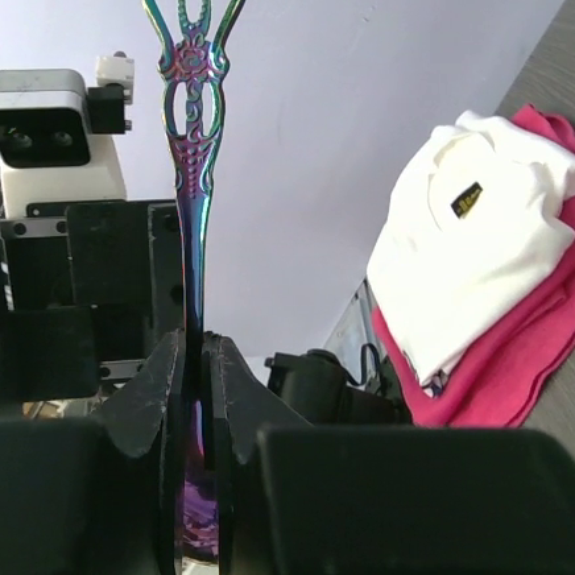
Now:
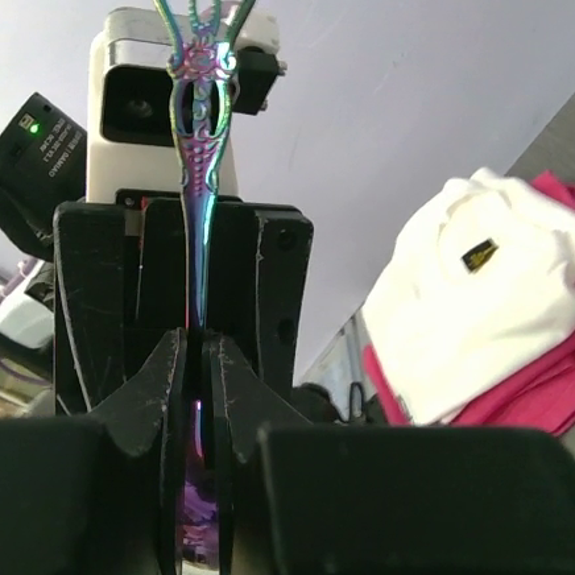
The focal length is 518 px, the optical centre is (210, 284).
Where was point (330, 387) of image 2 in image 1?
[346, 352]
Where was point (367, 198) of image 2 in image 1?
[360, 159]
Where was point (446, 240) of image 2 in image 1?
[435, 189]
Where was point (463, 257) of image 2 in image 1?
[452, 204]
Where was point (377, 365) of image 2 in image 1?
[384, 325]
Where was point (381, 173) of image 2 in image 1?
[370, 132]
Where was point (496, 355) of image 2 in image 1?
[488, 297]
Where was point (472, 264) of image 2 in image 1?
[461, 209]
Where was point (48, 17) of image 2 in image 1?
[22, 31]
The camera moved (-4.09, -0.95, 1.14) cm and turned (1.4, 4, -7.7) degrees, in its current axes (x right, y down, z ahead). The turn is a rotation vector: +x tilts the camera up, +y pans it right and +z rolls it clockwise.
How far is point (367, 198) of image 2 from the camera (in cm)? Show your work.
In image 1: (360, 159)
Lens distortion: small
With the camera's turn undone = (360, 159) rotated by (-1.4, -4, 7.7) degrees = (335, 193)
Parallax in x = 335 − 367 = -32 px
Pixels from centre = 335 − 210 = 125 px
Depth = (focal length × move right − pixels from centre × move ahead) ÷ parallax = (518 × (-4.09) − 125 × 1.14) ÷ (-32) = (-2118.62 − 142.5) ÷ (-32) = -2261.12 ÷ (-32) = 70.7 cm
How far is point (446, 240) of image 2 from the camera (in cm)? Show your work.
In image 1: (435, 189)
Lens distortion: small
With the camera's turn undone = (435, 189) rotated by (-1.4, -4, 7.7) degrees = (402, 232)
Parallax in x = 402 − 446 = -44 px
Pixels from centre = 402 − 210 = 192 px
Depth = (focal length × move right − pixels from centre × move ahead) ÷ parallax = (518 × (-4.09) − 192 × 1.14) ÷ (-44) = (-2118.62 − 218.88) ÷ (-44) = -2337.5 ÷ (-44) = 53.1 cm
